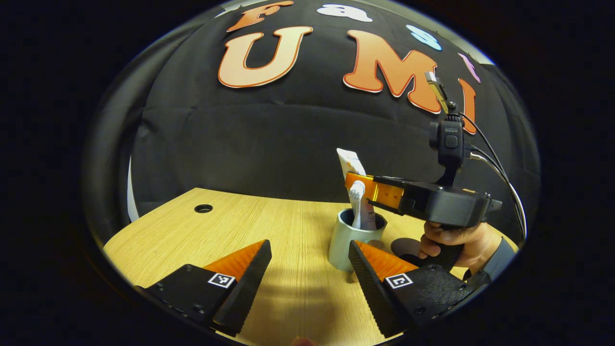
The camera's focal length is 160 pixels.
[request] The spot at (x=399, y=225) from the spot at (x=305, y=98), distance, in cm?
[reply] The distance is about 49.1 centimeters.
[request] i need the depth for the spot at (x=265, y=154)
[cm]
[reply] Approximately 45.3 centimeters.
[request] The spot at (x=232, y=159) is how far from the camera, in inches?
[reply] About 18.0 inches.
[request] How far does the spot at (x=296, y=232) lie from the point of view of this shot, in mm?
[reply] It's 317 millimeters away.
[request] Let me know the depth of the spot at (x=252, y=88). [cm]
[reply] About 37.6 centimeters.
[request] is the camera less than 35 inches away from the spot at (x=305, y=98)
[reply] Yes
